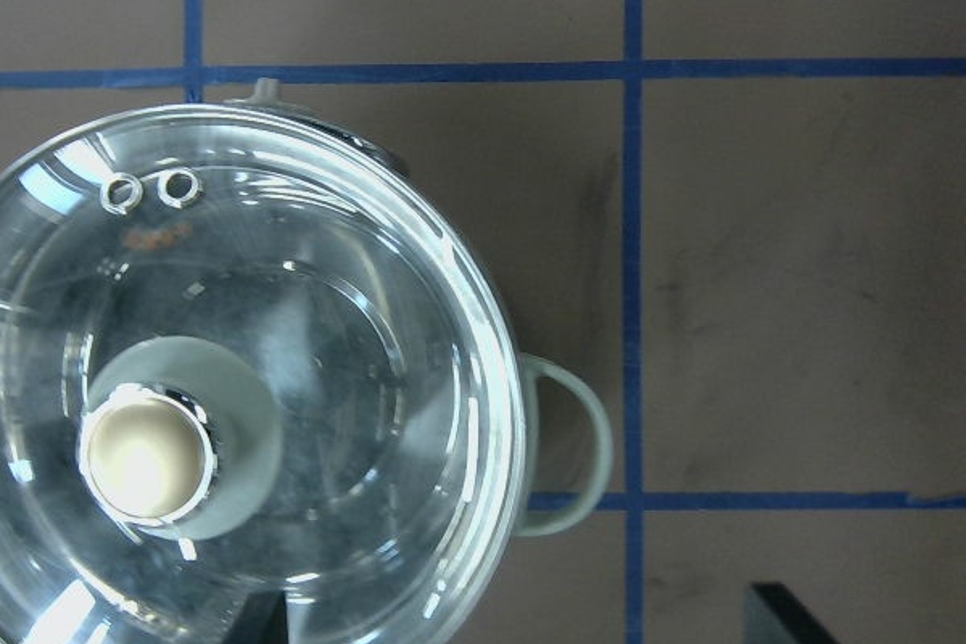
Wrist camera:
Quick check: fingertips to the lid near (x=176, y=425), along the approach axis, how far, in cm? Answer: 8.0 cm.
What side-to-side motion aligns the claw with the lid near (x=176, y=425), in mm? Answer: 101 mm to the left.
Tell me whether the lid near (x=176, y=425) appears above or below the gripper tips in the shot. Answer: Above.
